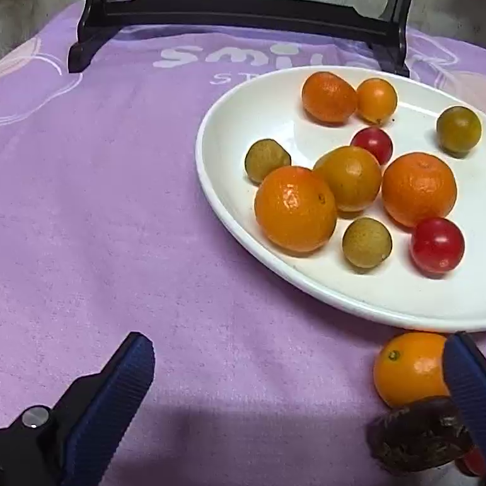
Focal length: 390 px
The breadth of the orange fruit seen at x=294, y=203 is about 1.7 inches.
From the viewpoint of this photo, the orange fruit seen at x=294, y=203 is 7.2 inches away.
